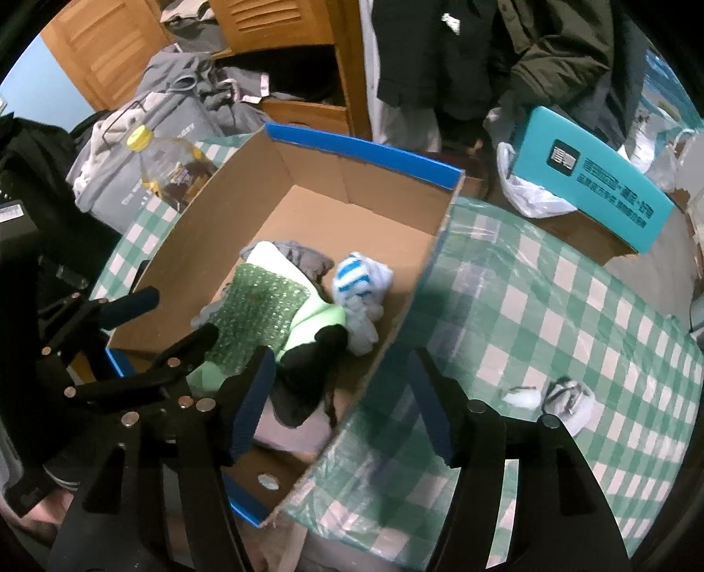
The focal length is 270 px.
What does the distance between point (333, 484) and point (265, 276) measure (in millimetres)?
209

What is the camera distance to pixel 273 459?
222mm

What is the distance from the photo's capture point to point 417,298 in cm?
26.8

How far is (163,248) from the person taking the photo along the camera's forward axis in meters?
0.225

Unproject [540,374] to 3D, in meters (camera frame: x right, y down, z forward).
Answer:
(0.212, 0.095, 0.218)

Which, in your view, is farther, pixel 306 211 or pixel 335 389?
pixel 306 211

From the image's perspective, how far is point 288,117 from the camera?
2.509 feet

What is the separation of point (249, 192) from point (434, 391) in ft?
0.960

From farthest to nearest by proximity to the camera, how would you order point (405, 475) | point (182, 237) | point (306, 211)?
point (306, 211)
point (182, 237)
point (405, 475)

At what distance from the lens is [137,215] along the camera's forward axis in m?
0.407

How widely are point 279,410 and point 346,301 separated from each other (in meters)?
0.110

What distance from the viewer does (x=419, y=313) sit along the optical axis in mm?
261

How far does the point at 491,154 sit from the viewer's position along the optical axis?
1.992 ft

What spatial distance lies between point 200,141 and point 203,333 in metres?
0.499

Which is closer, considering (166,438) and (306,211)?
(166,438)

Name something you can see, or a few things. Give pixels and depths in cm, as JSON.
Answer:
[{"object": "checked tablecloth", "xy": [572, 308], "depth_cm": 23.0}]

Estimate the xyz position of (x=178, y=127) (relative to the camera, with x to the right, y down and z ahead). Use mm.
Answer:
(-341, -330, 426)

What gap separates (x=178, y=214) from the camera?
40.0cm
